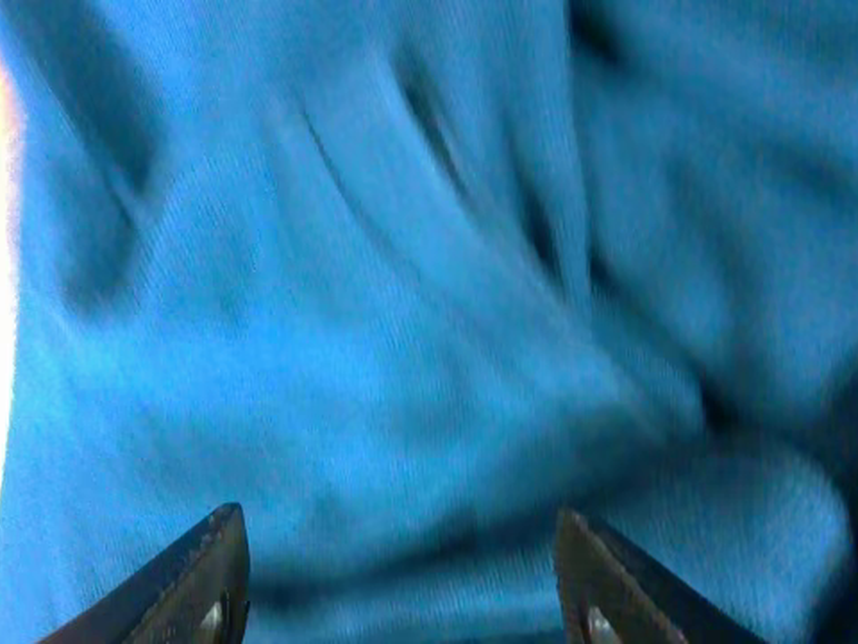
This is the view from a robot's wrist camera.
The move that takes the tool tip to the blue cloth located at (453, 247), in its own frame, is 0.4 in right, 1.2 in up and 2.4 in forward.
